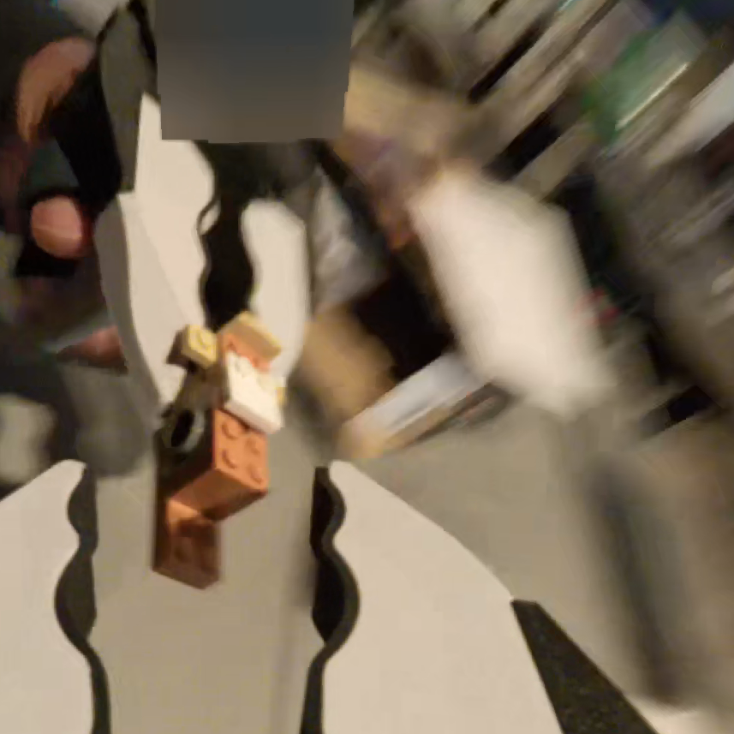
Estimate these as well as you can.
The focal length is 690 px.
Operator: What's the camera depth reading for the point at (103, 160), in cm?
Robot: 19.0 cm
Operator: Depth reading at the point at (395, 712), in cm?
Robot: 7.3 cm
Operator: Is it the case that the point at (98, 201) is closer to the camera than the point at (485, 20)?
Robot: yes
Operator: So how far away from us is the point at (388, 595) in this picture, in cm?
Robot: 9.3 cm
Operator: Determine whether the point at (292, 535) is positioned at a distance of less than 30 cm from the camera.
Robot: no
